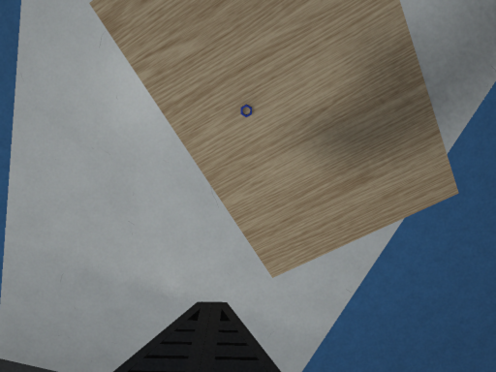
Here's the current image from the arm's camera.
the nut left/right of gripper: right
the nut offset above or below gripper aim (wrist camera): 1.7 inches up
move to the spot at pixel <120, 94> in tool frame: 5.3 inches to the left, 2.6 inches up, 10.4 inches forward
the spot at pixel <53, 133> lateral displacement from the fingertips: 8.8 inches to the left
the spot at pixel <86, 44> L/R of the fingertips: left
forward gap from the gripper tips along the gripper's axis to the nut: 10.2 inches
the spot at pixel <86, 44> distance to camera: 11.8 inches
